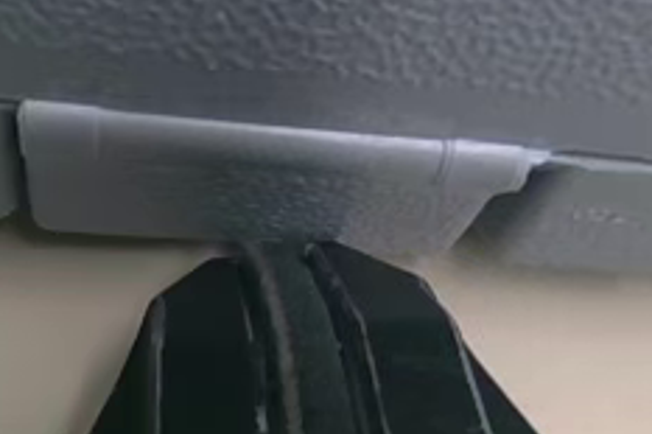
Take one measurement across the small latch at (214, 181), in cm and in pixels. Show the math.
Physical size ≈ 3.6 cm
Opposite edges: (24, 164), (486, 206)
Size in pixels = √((486 − 24)² + (206 − 164)²) = 464 px
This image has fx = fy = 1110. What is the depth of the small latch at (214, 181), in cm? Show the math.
Distance = focal length × physical size / size in pixels = 1110 × 3.6 / 464 = 8.6 cm
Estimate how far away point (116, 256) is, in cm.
10.3
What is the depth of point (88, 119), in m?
0.077
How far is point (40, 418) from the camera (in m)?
0.097
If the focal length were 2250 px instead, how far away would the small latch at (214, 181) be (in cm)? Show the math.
Distance = focal length × physical size / size in pixels = 2250 × 3.6 / 464 = 17.5 cm
